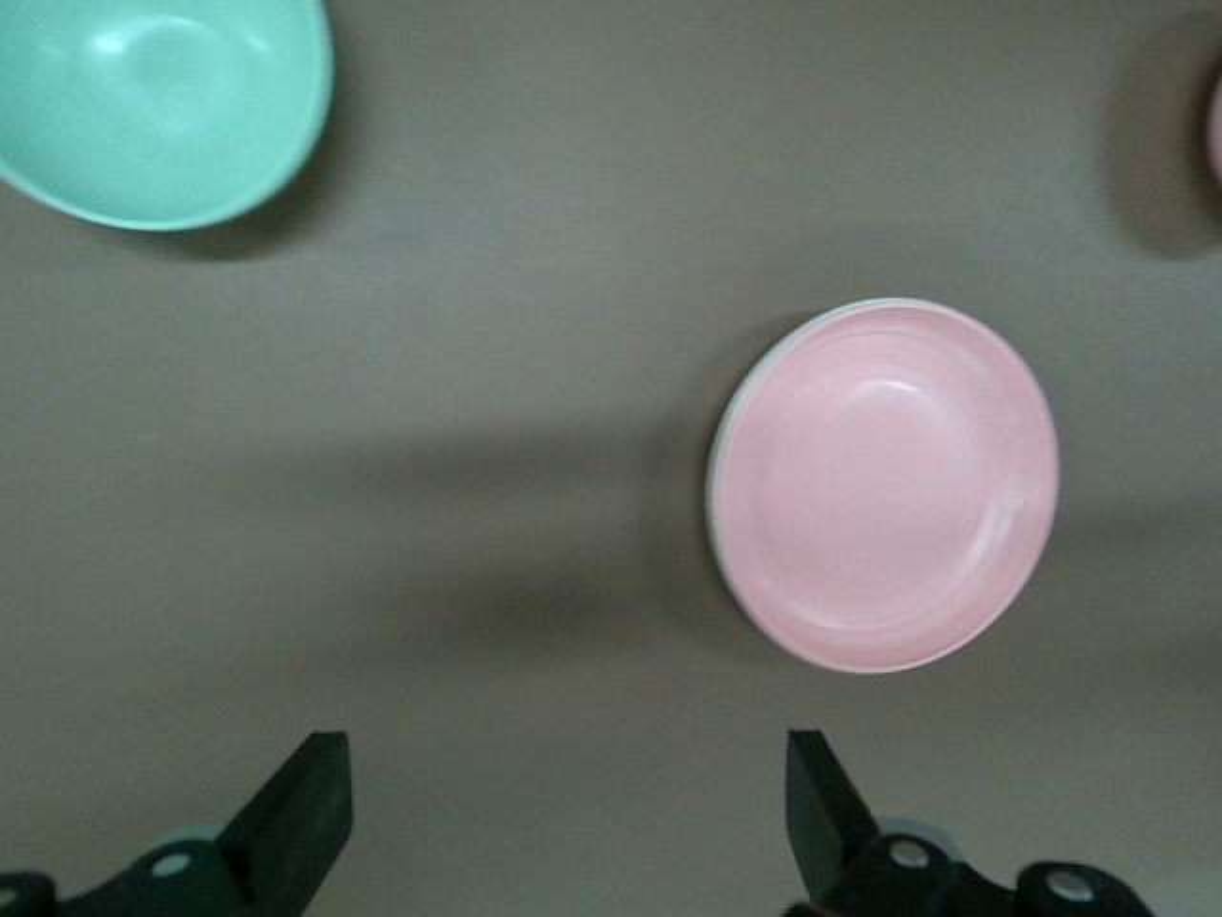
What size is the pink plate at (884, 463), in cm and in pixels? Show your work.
Physical span ≈ 20.3 cm
Edges: (883, 300), (883, 671)
Apparent span = 671 - 300 = 371 px
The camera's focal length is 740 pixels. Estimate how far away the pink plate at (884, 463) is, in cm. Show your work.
Depth = focal length × physical span / apparent span = 740 × 20.3 / 371 = 40.5 cm
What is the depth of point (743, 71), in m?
0.37
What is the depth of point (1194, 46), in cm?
41.2
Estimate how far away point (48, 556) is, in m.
0.34
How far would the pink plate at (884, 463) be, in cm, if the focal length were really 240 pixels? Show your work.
Depth = focal length × physical span / apparent span = 240 × 20.3 / 371 = 13.1 cm
